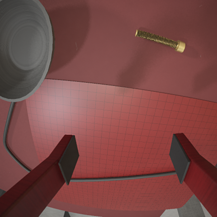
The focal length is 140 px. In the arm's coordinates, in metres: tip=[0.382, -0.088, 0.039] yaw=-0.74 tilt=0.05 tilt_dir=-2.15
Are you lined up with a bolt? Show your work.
Bolt: pixel (176, 45)
Spot straight below the gripper: (123, 108)
Error right in the image ~ 0.055 m
Error up in the image ~ 0.072 m
Image right, in the arm's axes = (cos(yaw), sin(yaw)) = (cos(-0.74), sin(-0.74)) = (0.738, -0.674)
Image up, in the arm's axes = (-sin(yaw), cos(yaw)) = (0.674, 0.738)
Move = error right * image right + error up * image up = 0.055 * (0.738, -0.674) + 0.072 * (0.674, 0.738) = (0.089, 0.016) m
Goal = tip + move = (0.382, -0.088) + (0.089, 0.016) = (0.471, -0.072) m
Length of the move = sqrt(0.089**2 + 0.016**2) = 0.090 m
Lined up (within 0.02 m)? 0.090 >= 0.02, so no
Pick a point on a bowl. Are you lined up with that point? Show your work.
Bowl: pixel (15, 48)
Spot straight below the gripper: (123, 108)
Error right in the image ~ -0.126 m
Error up in the image ~ 0.084 m
Image right, in the arm's axes = (cos(yaw), sin(yaw)) = (cos(-0.74), sin(-0.74)) = (0.738, -0.674)
Image up, in the arm's axes = (-sin(yaw), cos(yaw)) = (0.674, 0.738)
Move = error right * image right + error up * image up = -0.126 * (0.738, -0.674) + 0.084 * (0.674, 0.738) = (-0.036, 0.147) m
Goal = tip + move = (0.382, -0.088) + (-0.036, 0.147) = (0.346, 0.059) m
Length of the move = sqrt((-0.036)**2 + 0.147**2) = 0.151 m
Lined up (within 0.02 m)? 0.151 >= 0.02, so no
